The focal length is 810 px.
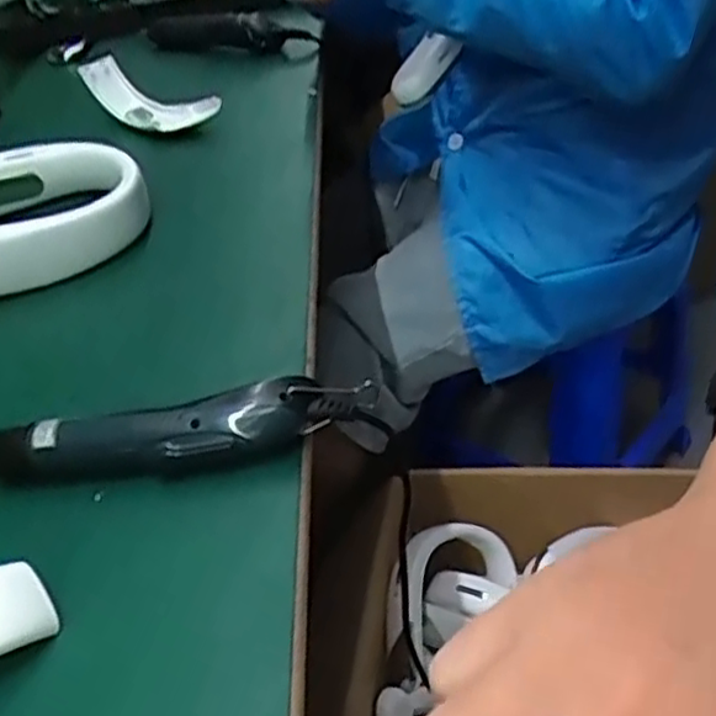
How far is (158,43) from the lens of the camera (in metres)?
1.114

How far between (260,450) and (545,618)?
292 mm

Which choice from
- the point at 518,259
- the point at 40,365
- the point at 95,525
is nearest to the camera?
the point at 95,525

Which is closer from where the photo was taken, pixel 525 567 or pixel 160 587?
pixel 160 587

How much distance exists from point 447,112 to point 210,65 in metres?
0.306

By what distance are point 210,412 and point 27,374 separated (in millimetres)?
328

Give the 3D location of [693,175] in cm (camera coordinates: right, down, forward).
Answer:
(42.1, -22.8, 101.4)

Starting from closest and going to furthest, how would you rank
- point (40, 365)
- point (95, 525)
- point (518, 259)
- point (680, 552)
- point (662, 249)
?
point (680, 552) < point (95, 525) < point (40, 365) < point (518, 259) < point (662, 249)

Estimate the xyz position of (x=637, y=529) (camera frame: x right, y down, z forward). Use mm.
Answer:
(74, 45, 208)

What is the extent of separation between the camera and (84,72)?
922 millimetres

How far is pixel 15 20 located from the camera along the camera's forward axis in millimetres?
1207

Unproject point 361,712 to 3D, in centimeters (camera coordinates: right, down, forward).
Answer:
(0.4, 39.9, 88.1)

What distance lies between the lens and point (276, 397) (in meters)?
0.462

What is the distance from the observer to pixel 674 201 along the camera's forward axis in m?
1.030

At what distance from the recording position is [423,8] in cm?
74.7

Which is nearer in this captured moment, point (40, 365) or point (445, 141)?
point (40, 365)

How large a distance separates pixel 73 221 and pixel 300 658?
0.438m

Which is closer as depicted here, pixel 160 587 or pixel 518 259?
pixel 160 587

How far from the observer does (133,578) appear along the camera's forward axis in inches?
16.66

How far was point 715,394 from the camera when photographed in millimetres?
258

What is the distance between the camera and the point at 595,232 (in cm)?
96.2

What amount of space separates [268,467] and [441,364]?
1.858 feet

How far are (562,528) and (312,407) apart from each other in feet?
2.449
